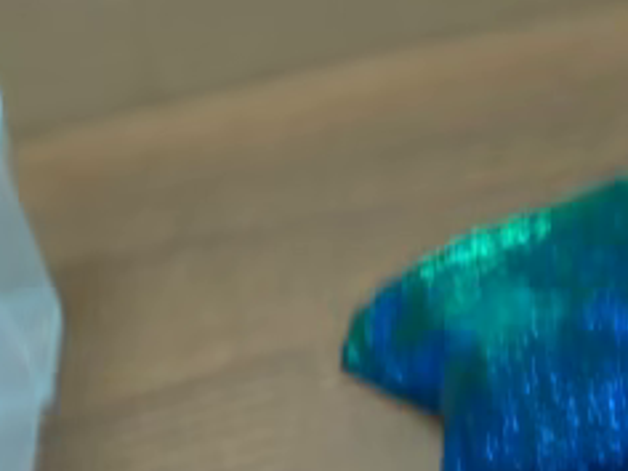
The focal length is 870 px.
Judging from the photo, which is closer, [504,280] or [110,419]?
[504,280]

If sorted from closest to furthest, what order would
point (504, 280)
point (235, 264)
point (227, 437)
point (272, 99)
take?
point (504, 280)
point (227, 437)
point (235, 264)
point (272, 99)

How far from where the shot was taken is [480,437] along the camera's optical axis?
316mm

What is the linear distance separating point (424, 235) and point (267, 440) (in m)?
0.139

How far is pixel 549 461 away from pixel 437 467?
0.216 ft

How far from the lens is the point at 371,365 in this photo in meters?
0.389

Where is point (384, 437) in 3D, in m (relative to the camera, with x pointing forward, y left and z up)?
(0.372, -0.029, -0.084)

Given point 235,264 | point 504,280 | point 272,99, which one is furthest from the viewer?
point 272,99

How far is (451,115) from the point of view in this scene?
20.85 inches

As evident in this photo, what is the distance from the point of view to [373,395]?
38.9 centimetres

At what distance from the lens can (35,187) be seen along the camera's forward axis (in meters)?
0.568

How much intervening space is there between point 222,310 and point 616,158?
22.5cm

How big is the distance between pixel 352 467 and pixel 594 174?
20.9 cm

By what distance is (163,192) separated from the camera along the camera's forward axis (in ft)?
1.749

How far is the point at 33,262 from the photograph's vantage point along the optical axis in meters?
0.433

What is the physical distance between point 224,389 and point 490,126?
0.744 ft

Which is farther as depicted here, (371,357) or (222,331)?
(222,331)

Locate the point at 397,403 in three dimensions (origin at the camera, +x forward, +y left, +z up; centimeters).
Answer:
(38.3, -3.6, -7.2)

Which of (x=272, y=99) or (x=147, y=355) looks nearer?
(x=147, y=355)

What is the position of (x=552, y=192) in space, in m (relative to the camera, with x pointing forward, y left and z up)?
(0.460, -0.124, 0.023)

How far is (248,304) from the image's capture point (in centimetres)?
44.6

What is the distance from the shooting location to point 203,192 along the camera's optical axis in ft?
1.720

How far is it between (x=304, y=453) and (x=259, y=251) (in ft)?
0.436
